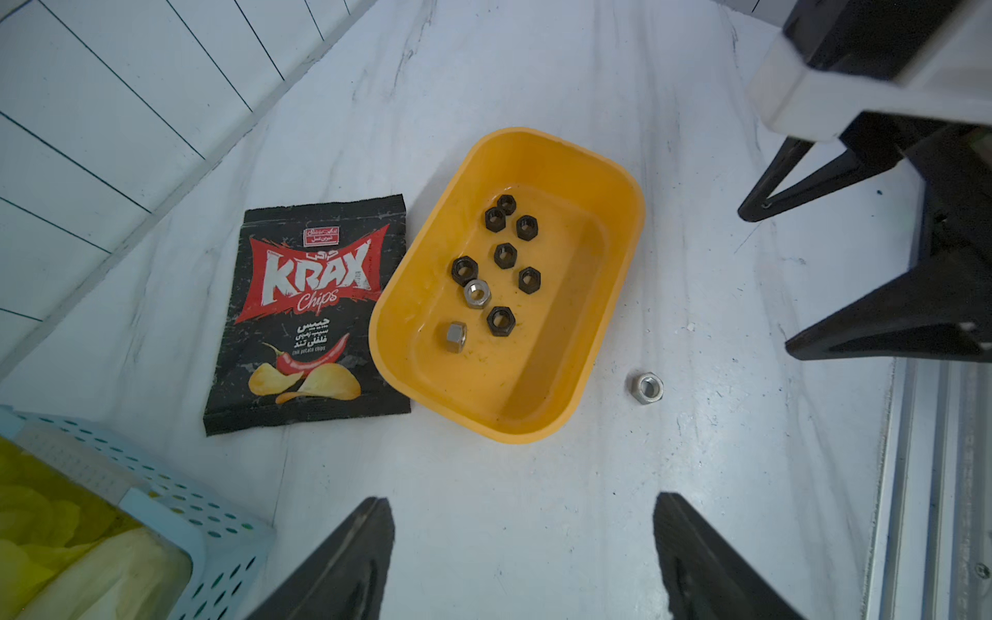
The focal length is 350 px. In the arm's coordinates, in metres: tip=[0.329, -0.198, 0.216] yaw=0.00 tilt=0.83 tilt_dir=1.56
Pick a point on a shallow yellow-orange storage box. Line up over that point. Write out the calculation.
Shallow yellow-orange storage box: pixel (538, 396)
Going straight down, the gripper lands at: (505, 470)
Gap right in the picture: about 0.028 m
Gap up in the picture: about 0.055 m
Picture right, in the arm's axes = (cos(yaw), sin(yaw)) = (cos(0.00), sin(0.00)) = (1.000, 0.000)
Picture up, in the arm's axes = (-sin(yaw), cos(yaw)) = (0.000, 1.000)
Move = gap right * picture right + gap up * picture up = 0.028 * (1.000, 0.000) + 0.055 * (0.000, 1.000) = (0.028, 0.055) m
Goal = tip + move = (0.329, -0.198) + (0.028, 0.055) = (0.357, -0.143) m
Length of the move = sqrt(0.028^2 + 0.055^2) = 0.062 m
Lined up before the move (within 0.02 m)? 0.062 >= 0.02, so no
